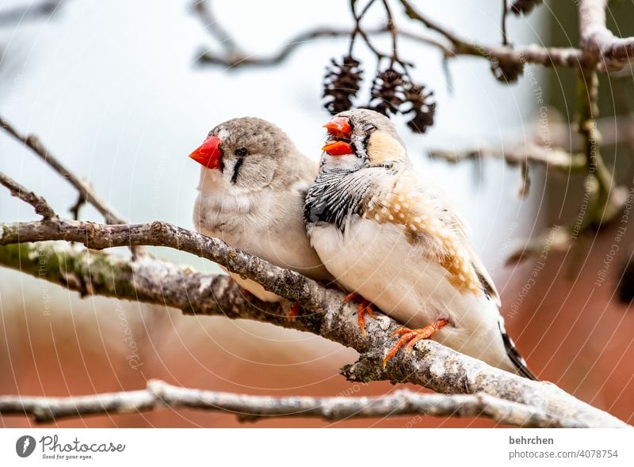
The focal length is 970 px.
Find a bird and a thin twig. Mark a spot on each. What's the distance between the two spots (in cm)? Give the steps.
Bird: pixel (401, 242), depth: about 28.2 cm
Thin twig: pixel (519, 157), depth: about 36.1 cm
Difference across the image: about 6.0 cm
Depth difference = 36.1 - 28.2 = 7.9 cm
Distance = sqrt(difference across the image^2 + depth difference^2) = sqrt(6.0^2 + 7.9^2) = 9.9 cm
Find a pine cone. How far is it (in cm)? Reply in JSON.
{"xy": [341, 84], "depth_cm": 29.4}
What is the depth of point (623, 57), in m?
0.292
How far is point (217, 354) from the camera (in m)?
0.313
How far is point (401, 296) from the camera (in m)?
0.284
